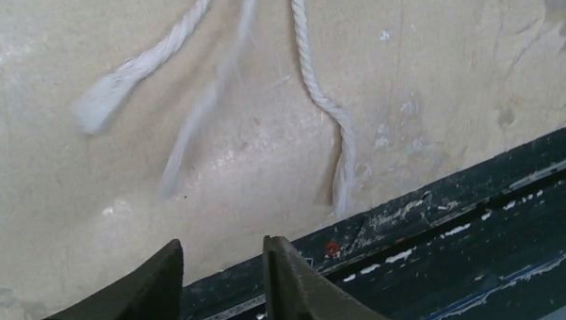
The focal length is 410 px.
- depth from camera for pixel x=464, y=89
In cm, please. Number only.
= 25.1
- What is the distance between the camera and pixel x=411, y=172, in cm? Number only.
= 25.3
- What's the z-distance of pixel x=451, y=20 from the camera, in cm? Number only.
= 23.4
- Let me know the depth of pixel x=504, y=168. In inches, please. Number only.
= 11.0
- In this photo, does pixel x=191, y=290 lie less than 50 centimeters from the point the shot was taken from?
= Yes
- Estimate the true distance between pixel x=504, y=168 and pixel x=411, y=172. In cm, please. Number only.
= 7.5
